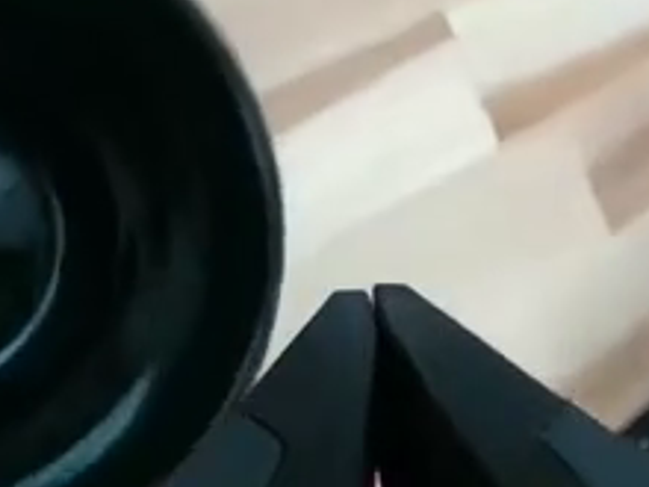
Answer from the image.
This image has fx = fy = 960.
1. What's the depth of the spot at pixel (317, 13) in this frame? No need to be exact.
Approximately 11 inches
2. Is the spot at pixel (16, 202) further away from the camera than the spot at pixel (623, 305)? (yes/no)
No
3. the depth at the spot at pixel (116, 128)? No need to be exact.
Approximately 8 inches
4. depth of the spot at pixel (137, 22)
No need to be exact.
Approximately 6 inches
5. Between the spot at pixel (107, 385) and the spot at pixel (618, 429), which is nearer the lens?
The spot at pixel (107, 385)
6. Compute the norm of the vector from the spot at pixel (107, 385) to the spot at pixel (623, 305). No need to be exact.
Approximately 7 inches
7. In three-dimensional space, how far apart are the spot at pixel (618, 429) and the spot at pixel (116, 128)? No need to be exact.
Approximately 8 inches
